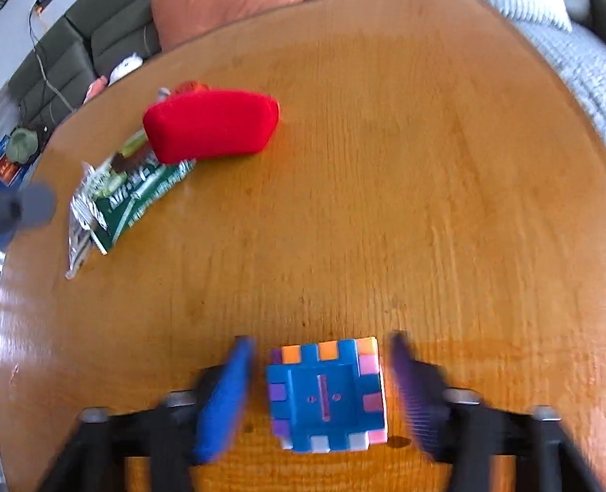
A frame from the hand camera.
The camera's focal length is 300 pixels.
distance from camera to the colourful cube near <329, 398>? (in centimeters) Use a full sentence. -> The colourful cube near <329, 398> lies at roughly 8.8 centimeters from the camera.
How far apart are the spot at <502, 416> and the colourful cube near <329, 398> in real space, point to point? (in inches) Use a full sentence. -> The real-world distance between the spot at <502, 416> and the colourful cube near <329, 398> is approximately 2.2 inches.
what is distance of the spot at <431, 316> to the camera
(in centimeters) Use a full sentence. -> Looking through the camera, the spot at <431, 316> is about 12.2 centimeters away.
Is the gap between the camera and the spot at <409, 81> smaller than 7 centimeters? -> no
